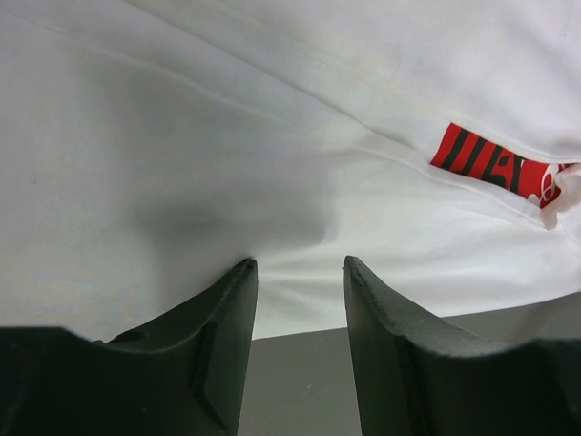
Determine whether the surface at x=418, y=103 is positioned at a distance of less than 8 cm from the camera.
no

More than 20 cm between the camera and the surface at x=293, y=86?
no

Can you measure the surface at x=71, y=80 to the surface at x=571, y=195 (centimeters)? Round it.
29 cm

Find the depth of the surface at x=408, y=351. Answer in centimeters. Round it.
6 cm

